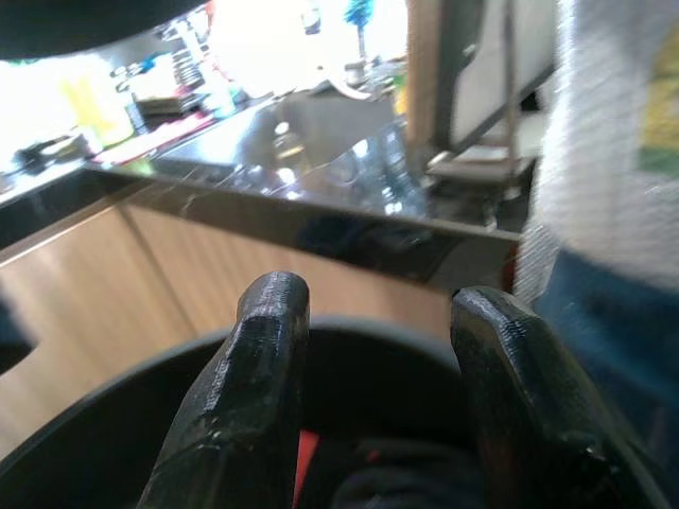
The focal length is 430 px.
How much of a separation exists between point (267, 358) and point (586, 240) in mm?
236

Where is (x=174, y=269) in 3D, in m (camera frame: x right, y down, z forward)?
(-0.386, 0.039, 0.984)

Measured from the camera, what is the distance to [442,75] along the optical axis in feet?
1.09

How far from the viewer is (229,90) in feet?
3.49

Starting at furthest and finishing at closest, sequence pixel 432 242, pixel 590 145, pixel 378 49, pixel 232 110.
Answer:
pixel 232 110, pixel 378 49, pixel 432 242, pixel 590 145

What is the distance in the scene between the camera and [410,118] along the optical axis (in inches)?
14.93

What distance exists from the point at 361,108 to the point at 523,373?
0.82 m

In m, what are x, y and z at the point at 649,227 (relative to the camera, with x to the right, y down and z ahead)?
(0.150, -0.012, 0.212)

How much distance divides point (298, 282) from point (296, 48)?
1.01 metres

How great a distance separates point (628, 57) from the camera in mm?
169

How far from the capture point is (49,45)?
0.434ft

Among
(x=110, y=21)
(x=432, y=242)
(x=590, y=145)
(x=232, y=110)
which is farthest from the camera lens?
(x=232, y=110)

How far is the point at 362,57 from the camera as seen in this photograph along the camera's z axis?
846mm

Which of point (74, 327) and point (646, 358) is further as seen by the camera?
point (74, 327)

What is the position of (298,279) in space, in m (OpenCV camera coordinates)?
(-0.011, 0.006, 0.100)

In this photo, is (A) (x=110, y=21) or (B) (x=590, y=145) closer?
(A) (x=110, y=21)

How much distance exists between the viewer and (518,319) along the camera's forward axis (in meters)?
0.08

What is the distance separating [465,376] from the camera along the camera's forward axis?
98 millimetres

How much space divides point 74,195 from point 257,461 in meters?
1.06

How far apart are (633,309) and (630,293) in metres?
0.01

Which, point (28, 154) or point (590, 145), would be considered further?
point (28, 154)

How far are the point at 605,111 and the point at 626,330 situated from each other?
14.2 centimetres

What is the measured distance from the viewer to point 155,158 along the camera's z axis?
2.999 ft
